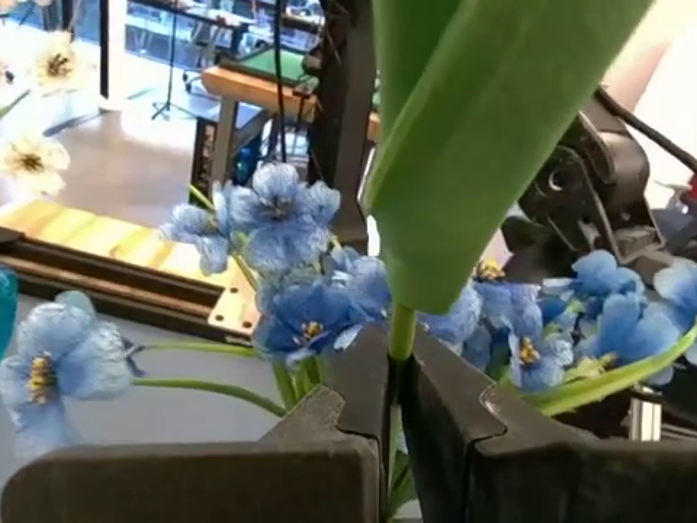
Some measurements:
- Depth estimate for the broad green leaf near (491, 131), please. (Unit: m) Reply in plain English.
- The scene depth at the broad green leaf near (491, 131) is 0.07 m.
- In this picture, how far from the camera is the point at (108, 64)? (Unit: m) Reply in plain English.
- From where the picture was taken, the point at (108, 64) is about 3.32 m away.
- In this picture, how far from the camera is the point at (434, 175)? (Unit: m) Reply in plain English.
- The distance from the camera to the point at (434, 175) is 0.07 m.
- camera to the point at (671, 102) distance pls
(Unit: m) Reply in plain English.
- From where the picture was taken, the point at (671, 102) is about 3.78 m away.
